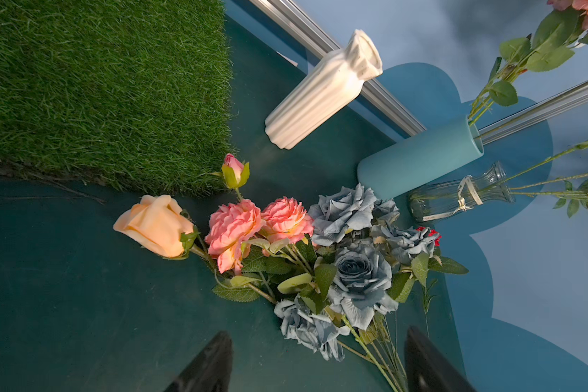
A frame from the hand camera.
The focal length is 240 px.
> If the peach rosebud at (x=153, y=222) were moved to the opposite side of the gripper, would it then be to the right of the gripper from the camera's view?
Yes
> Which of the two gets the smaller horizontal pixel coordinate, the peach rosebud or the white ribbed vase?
The peach rosebud
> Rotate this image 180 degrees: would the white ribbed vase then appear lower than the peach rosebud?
Yes
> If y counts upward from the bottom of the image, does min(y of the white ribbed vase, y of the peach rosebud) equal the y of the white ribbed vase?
No
